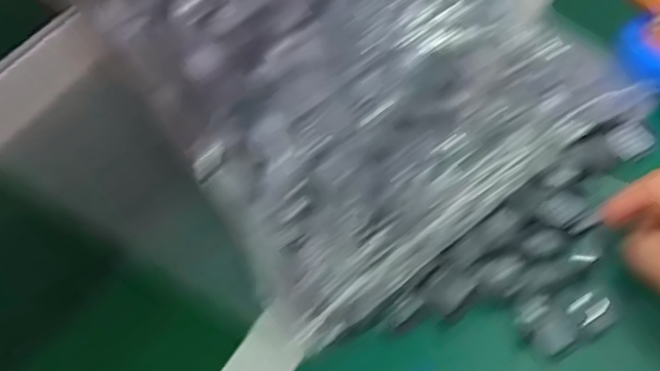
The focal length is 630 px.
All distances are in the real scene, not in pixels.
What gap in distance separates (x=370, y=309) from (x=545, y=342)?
112mm

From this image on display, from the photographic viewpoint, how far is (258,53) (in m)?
0.487

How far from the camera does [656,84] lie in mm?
448

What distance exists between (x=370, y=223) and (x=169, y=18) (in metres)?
0.234

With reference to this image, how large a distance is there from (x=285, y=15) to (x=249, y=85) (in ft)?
0.229

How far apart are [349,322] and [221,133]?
168mm

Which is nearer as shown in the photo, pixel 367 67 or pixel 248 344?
pixel 248 344

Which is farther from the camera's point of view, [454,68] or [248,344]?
[454,68]

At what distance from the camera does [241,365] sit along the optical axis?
41.5cm

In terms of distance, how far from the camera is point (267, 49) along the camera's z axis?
1.601 feet

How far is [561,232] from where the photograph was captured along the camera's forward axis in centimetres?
41.2

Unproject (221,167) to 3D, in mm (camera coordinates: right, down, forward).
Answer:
(-74, -13, 455)

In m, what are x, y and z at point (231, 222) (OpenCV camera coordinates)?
(-0.066, 0.025, 0.443)

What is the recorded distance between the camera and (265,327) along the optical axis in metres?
0.422

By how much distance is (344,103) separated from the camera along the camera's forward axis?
471mm

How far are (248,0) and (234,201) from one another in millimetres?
172

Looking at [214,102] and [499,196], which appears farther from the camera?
[214,102]

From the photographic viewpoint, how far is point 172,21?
0.505m

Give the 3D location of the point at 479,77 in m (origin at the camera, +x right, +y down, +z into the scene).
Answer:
(0.118, -0.085, 0.477)

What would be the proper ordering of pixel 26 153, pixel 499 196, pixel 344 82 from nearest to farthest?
pixel 499 196
pixel 344 82
pixel 26 153

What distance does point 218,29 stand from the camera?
0.498m

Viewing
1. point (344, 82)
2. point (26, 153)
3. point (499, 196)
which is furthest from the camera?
point (26, 153)

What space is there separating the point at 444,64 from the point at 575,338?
0.735 feet
